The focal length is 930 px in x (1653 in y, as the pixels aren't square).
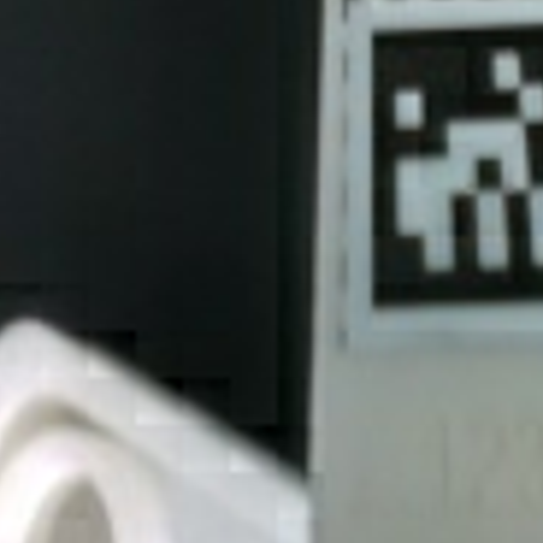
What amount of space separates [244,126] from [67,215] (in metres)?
0.046

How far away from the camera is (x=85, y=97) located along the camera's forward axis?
24.6 centimetres

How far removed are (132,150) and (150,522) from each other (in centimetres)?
5.5

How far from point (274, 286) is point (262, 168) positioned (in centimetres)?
1.7

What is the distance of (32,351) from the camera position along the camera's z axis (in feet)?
0.696

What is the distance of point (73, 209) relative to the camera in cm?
24.4

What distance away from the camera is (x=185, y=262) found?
236 millimetres

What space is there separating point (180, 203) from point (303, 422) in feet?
0.145

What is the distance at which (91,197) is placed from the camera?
0.243 meters

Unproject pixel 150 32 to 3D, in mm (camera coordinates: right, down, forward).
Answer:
(-30, -34, 245)

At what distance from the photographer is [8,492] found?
0.683 feet

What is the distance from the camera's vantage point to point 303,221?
23.1 centimetres

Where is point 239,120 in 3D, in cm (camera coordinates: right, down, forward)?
(-0.8, -2.1, 23.7)

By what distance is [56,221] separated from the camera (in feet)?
0.803

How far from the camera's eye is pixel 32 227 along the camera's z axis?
0.246 m

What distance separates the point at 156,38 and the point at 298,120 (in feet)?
0.127

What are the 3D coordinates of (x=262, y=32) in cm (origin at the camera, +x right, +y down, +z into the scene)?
(-0.2, -3.4, 23.8)
